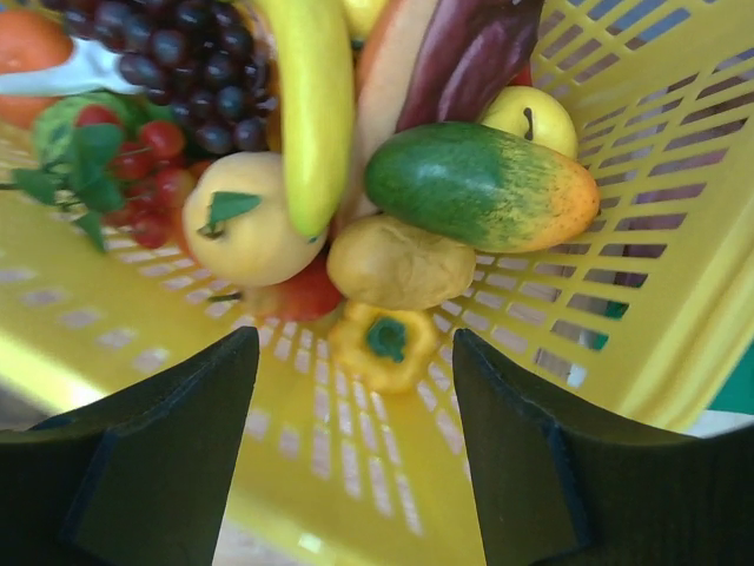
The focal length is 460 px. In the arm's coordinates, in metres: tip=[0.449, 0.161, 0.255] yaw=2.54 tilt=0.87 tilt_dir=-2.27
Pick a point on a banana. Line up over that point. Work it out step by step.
Banana: at (310, 28)
Going straight down, the gripper lands at: (334, 306)
Error right in the picture ~ -0.016 m
Error up in the picture ~ 0.140 m
Picture right, in the arm's axes = (cos(yaw), sin(yaw)) = (cos(2.54), sin(2.54)) = (-0.824, 0.566)
Picture up, in the arm's axes = (-sin(yaw), cos(yaw)) = (-0.566, -0.824)
Move = error right * picture right + error up * picture up = -0.016 * (-0.824, 0.566) + 0.140 * (-0.566, -0.824) = (-0.066, -0.124) m
Goal = tip + move = (0.449, 0.161) + (-0.066, -0.124) = (0.383, 0.037) m
Length of the move = sqrt((-0.066)**2 + (-0.124)**2) = 0.140 m
Already lined up (within 0.02 m)? 0.140 >= 0.02, so no
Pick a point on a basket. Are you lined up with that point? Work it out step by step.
Basket: at (351, 476)
Going straight down, the gripper lands at: (334, 306)
Error right in the picture ~ 0.003 m
Error up in the picture ~ -0.064 m
Picture right, in the arm's axes = (cos(yaw), sin(yaw)) = (cos(2.54), sin(2.54)) = (-0.824, 0.566)
Picture up, in the arm's axes = (-sin(yaw), cos(yaw)) = (-0.566, -0.824)
Move = error right * picture right + error up * picture up = 0.003 * (-0.824, 0.566) + (-0.064) * (-0.566, -0.824) = (0.034, 0.054) m
Goal = tip + move = (0.449, 0.161) + (0.034, 0.054) = (0.483, 0.215) m
Length of the move = sqrt(0.034**2 + 0.054**2) = 0.064 m
Lined up (within 0.02 m)? 0.064 >= 0.02, so no
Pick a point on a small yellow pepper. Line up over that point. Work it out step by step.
Small yellow pepper: at (385, 347)
Going straight down, the gripper lands at: (334, 306)
Error right in the picture ~ 0.033 m
Error up in the picture ~ -0.026 m
Picture right, in the arm's axes = (cos(yaw), sin(yaw)) = (cos(2.54), sin(2.54)) = (-0.824, 0.566)
Picture up, in the arm's axes = (-sin(yaw), cos(yaw)) = (-0.566, -0.824)
Move = error right * picture right + error up * picture up = 0.033 * (-0.824, 0.566) + (-0.026) * (-0.566, -0.824) = (-0.012, 0.040) m
Goal = tip + move = (0.449, 0.161) + (-0.012, 0.040) = (0.437, 0.201) m
Length of the move = sqrt((-0.012)**2 + 0.040**2) = 0.042 m
Already lined up (within 0.02 m)? 0.042 >= 0.02, so no
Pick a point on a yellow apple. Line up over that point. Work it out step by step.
Yellow apple: at (524, 111)
Going straight down, the gripper lands at: (334, 306)
Error right in the picture ~ 0.111 m
Error up in the picture ~ 0.120 m
Picture right, in the arm's axes = (cos(yaw), sin(yaw)) = (cos(2.54), sin(2.54)) = (-0.824, 0.566)
Picture up, in the arm's axes = (-sin(yaw), cos(yaw)) = (-0.566, -0.824)
Move = error right * picture right + error up * picture up = 0.111 * (-0.824, 0.566) + 0.120 * (-0.566, -0.824) = (-0.159, -0.036) m
Goal = tip + move = (0.449, 0.161) + (-0.159, -0.036) = (0.290, 0.125) m
Length of the move = sqrt((-0.159)**2 + (-0.036)**2) = 0.163 m
Already lined up (within 0.02 m)? 0.163 >= 0.02, so no
